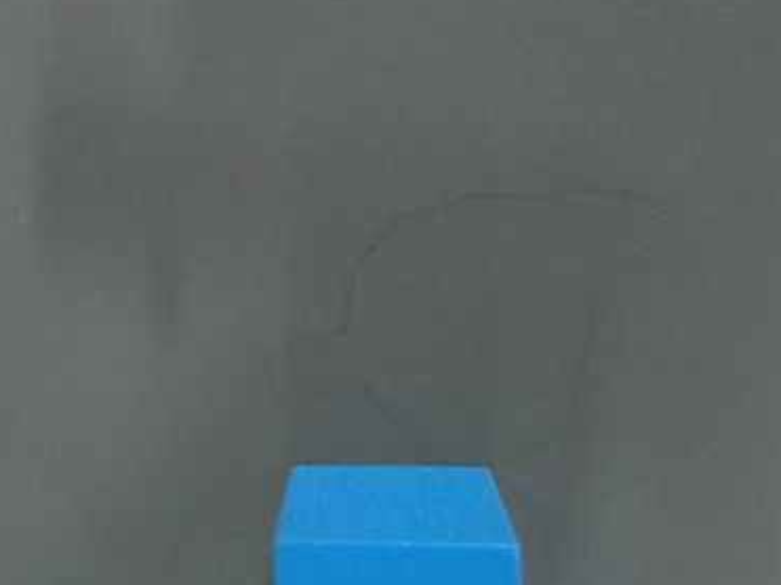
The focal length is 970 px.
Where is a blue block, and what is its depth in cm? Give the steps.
Location: (396, 560)
Edges: (276, 562), (521, 562)
Span in pixels = 521 - 276 = 245 px
Actual span ≈ 4.7 cm
Distance = focal length × actual span / span in pixels = 970 × 4.7 / 245 = 18.6 cm
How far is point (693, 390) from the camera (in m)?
0.234
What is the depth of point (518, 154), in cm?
23.7
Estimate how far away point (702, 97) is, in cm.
23.4
